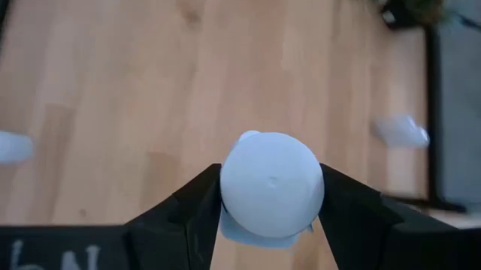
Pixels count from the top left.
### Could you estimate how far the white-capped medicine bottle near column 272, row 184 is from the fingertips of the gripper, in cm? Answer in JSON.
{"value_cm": 2.2}

